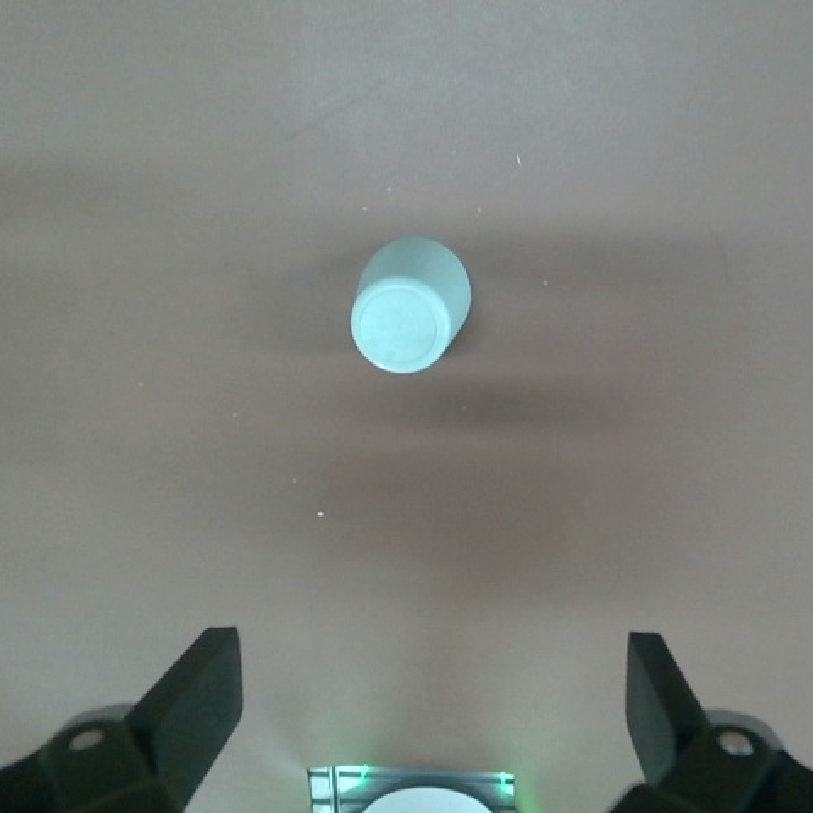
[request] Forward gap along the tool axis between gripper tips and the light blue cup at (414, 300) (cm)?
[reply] 20.7 cm
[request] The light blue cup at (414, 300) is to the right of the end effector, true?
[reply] Nope
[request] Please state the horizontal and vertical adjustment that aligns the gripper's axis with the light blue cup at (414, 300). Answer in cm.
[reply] 2.5 cm left, then 9.6 cm up
